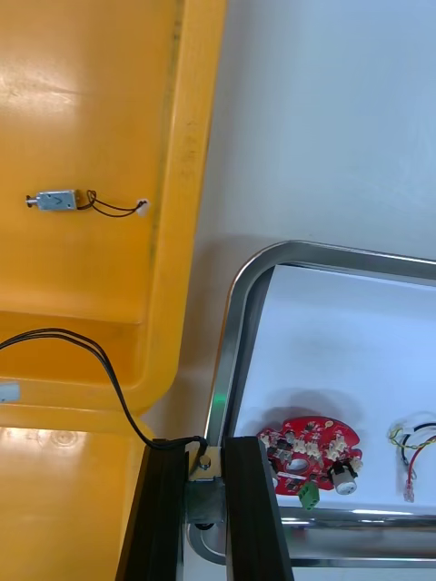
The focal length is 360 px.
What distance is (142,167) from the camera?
0.695 feet

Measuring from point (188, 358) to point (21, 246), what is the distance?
5.14 inches

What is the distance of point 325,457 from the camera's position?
0.273m

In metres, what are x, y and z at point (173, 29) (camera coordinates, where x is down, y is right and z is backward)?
(-0.138, -0.020, -0.192)

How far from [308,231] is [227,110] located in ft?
0.295

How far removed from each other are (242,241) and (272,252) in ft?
0.106

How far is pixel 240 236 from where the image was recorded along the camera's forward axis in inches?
9.05

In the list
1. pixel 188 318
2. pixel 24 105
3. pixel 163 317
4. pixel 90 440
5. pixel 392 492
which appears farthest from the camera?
pixel 392 492

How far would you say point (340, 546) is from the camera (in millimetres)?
291

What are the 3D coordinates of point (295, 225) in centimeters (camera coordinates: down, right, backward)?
(-3.6, 5.6, -23.1)

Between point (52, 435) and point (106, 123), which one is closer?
point (106, 123)

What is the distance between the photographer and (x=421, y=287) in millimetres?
249

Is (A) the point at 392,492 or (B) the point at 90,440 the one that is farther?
(A) the point at 392,492

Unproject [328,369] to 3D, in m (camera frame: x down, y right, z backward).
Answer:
(0.064, 0.088, -0.263)

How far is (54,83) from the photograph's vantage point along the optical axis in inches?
7.68

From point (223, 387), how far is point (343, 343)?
0.096 meters

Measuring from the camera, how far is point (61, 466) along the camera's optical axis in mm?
269

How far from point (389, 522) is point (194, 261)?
293 millimetres

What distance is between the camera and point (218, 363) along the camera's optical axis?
0.723 ft

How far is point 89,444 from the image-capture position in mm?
266

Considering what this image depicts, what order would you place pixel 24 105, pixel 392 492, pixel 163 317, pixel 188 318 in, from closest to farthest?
pixel 163 317, pixel 24 105, pixel 188 318, pixel 392 492

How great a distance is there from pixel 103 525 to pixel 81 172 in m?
0.277
